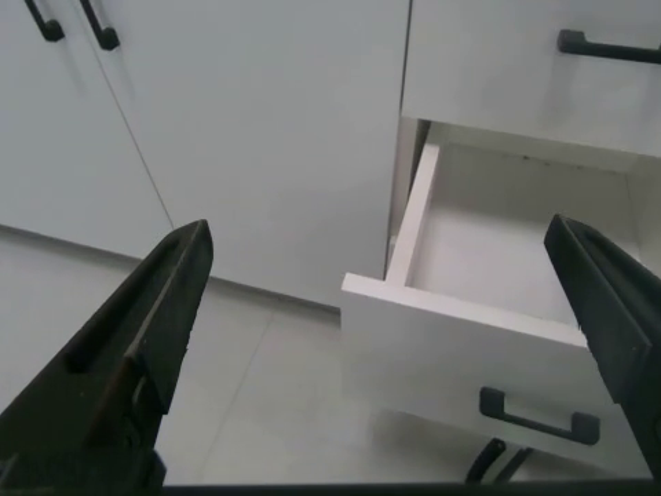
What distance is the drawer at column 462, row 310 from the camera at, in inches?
13.4 inches
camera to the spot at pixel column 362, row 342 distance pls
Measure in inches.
15.9 inches
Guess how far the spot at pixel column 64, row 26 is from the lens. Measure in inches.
21.6 inches
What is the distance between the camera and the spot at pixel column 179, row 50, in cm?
52.5 centimeters
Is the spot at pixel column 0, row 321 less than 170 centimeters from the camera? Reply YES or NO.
YES
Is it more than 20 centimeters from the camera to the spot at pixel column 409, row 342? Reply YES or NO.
YES
